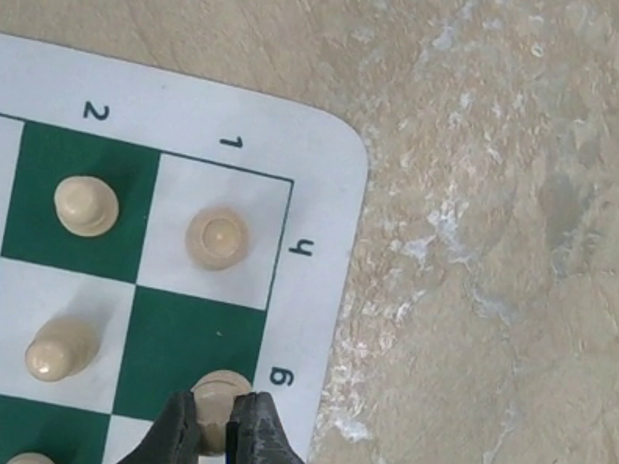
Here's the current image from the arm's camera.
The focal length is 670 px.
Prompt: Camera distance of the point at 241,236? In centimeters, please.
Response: 18.3 cm

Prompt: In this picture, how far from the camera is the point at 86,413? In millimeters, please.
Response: 178 mm

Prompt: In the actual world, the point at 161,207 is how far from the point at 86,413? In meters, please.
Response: 0.061 m

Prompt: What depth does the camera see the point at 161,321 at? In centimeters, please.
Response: 18.3 cm

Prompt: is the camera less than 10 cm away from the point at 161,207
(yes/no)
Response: no

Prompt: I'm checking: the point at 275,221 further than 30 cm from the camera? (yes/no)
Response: no

